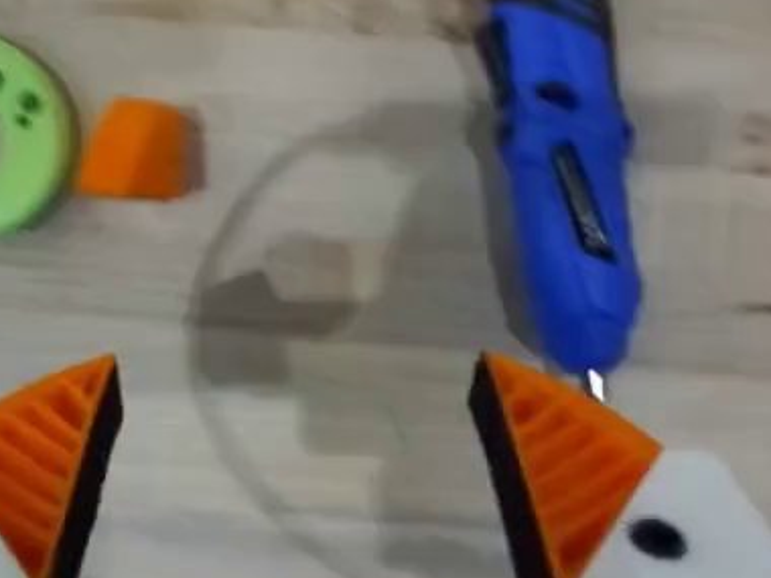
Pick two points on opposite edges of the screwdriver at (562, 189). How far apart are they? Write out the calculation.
True size ≈ 4.3 cm
Edge pixels: (513, 198), (623, 179)
Size in the image = sqrt((623 - 513)^2 + (198 - 179)^2) = 112 px
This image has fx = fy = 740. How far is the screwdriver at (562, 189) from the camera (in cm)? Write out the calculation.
Depth = focal length * true size / size in the image = 740 * 4.3 / 112 = 28.4 cm
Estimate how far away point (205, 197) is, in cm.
34.8
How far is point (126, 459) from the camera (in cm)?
37.5
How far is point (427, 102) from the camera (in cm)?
33.4
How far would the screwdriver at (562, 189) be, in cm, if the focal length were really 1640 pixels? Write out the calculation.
Depth = focal length * true size / size in the image = 1640 * 4.3 / 112 = 63.0 cm
